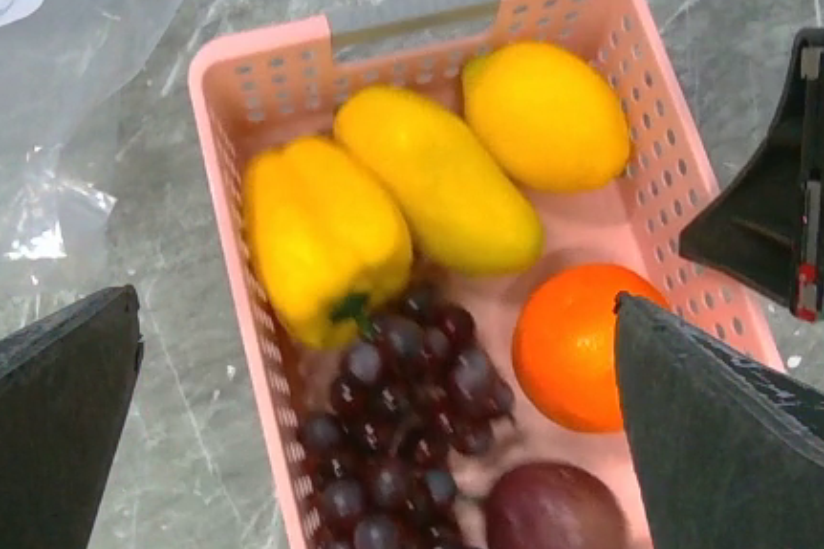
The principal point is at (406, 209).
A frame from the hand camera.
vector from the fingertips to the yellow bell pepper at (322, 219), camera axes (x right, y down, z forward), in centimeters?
[-3.0, -1.4, 20.8]
